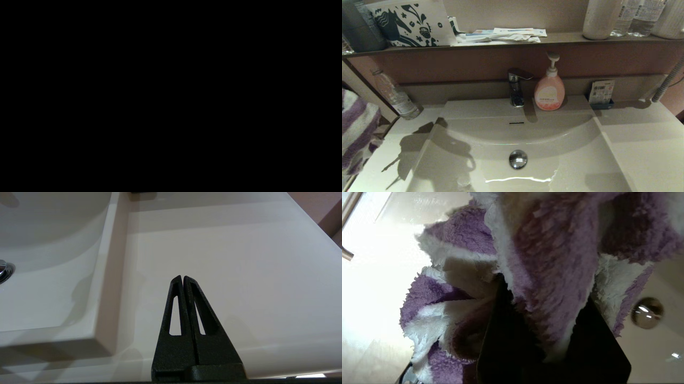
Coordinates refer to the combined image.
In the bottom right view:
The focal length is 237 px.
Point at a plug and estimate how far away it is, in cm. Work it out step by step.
Location: (647, 312)
Edge pixels: (638, 326), (656, 298)
Span in pixels = √((656 − 638)² + (326 − 298)²) = 33 px
Actual span ≈ 6.9 cm
Distance = focal length × actual span / span in pixels = 237 × 6.9 / 33 = 49.6 cm
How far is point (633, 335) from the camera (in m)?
0.489
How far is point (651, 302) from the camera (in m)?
0.483
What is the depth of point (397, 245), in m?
0.333
